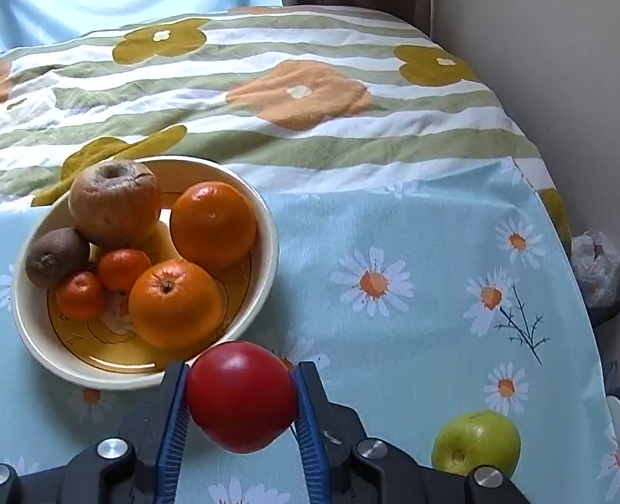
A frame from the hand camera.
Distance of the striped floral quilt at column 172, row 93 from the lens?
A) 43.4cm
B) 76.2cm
B

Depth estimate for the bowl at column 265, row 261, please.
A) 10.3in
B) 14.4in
A

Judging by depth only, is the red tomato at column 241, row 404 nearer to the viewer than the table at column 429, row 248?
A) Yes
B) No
A

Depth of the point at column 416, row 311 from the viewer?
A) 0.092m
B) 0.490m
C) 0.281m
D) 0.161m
C

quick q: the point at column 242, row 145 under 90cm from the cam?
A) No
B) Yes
B

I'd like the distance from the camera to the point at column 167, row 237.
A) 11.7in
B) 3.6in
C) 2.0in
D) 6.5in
A

